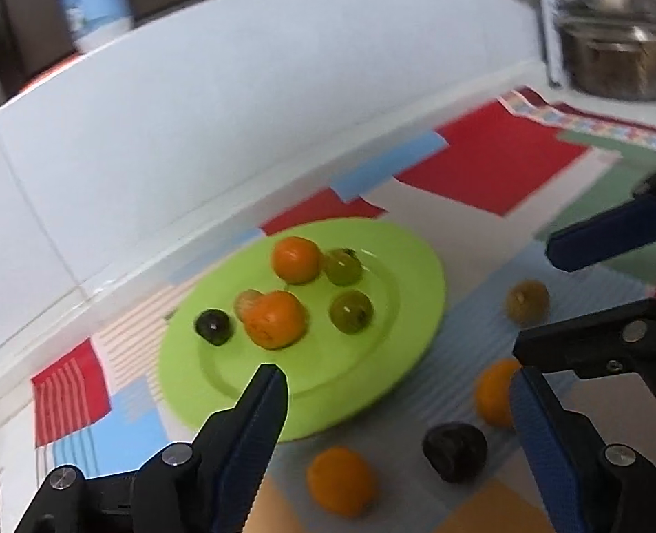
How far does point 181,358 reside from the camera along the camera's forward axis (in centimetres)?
29.5

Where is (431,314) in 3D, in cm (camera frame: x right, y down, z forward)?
(6.2, 2.9, 24.8)

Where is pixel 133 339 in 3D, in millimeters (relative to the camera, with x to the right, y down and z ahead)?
(-179, 65, 354)

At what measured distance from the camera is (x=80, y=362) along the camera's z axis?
0.345 meters

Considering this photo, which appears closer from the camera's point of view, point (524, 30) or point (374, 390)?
point (374, 390)

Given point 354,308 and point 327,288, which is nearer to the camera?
point 354,308

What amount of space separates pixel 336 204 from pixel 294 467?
274 mm

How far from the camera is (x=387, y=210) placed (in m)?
0.403

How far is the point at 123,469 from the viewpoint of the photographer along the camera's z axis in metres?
0.245

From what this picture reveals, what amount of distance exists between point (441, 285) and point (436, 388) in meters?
0.069

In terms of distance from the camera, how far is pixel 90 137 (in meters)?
0.323

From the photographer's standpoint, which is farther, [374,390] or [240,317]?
[240,317]

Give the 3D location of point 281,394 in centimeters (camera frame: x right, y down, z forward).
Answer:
(-1.4, 3.6, 11.6)

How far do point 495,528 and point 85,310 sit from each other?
14.89 inches

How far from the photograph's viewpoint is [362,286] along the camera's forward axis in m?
0.312

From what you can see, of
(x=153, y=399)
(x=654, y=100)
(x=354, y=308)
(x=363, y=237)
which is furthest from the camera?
(x=654, y=100)

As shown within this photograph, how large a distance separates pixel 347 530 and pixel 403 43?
0.481m

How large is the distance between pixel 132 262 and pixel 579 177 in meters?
0.442

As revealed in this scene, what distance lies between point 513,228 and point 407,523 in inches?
9.49

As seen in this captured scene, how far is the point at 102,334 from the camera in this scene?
0.360 metres

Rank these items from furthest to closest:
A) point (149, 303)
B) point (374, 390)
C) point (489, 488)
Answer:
point (149, 303) → point (374, 390) → point (489, 488)

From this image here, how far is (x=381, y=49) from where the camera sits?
0.435m

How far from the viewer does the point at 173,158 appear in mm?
372
